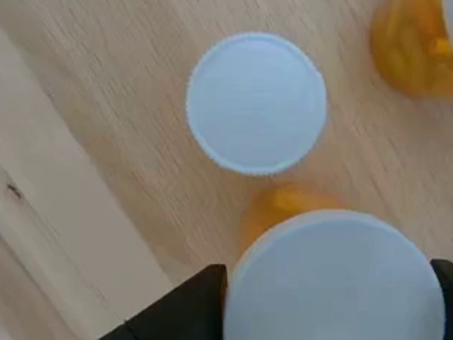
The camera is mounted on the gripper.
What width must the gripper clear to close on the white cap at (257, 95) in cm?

about 2.6 centimeters

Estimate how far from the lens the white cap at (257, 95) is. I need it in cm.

about 8.8 centimeters

